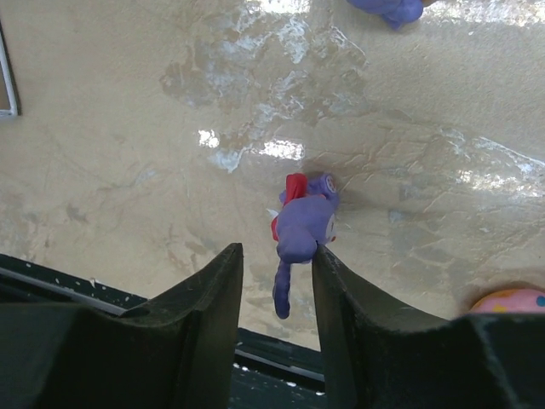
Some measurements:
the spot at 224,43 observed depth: 190 millimeters.
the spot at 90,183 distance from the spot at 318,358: 227 millimeters.
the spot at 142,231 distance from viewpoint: 268 millimeters.
